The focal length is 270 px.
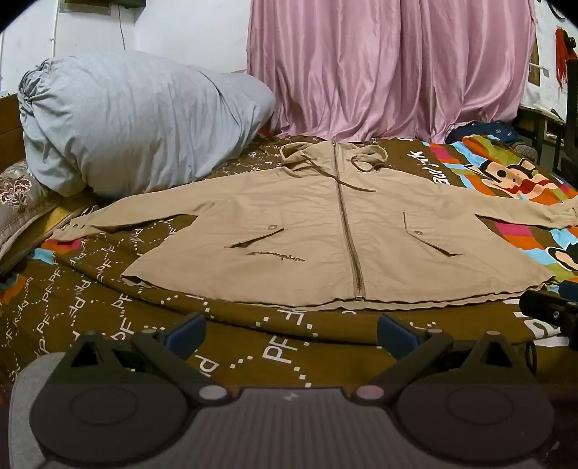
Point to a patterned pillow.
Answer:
(18, 202)

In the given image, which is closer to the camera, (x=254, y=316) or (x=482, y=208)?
(x=254, y=316)

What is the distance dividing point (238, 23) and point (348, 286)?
1.668m

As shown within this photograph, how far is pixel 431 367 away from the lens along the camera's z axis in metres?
0.072

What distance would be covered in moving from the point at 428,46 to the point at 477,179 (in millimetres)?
920

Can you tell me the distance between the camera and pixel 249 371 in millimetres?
214

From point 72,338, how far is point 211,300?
0.622ft

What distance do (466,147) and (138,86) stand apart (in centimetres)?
133.7

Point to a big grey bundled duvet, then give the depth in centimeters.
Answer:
(126, 123), 54.3 centimeters

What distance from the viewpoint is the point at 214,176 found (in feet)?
2.515

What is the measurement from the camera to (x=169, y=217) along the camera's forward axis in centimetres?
52.9

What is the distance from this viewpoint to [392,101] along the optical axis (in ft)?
3.885

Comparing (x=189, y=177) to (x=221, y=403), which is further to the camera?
(x=189, y=177)

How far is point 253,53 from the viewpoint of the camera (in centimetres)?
119.1

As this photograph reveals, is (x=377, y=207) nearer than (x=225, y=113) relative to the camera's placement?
Yes

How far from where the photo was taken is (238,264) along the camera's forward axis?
0.345m

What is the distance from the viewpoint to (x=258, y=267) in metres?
0.344

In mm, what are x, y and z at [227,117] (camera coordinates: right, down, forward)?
(-223, -463, 844)

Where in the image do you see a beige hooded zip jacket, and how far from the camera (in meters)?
[296, 230], 0.449 meters

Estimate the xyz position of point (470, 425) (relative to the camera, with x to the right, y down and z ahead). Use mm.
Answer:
(41, 40, 41)
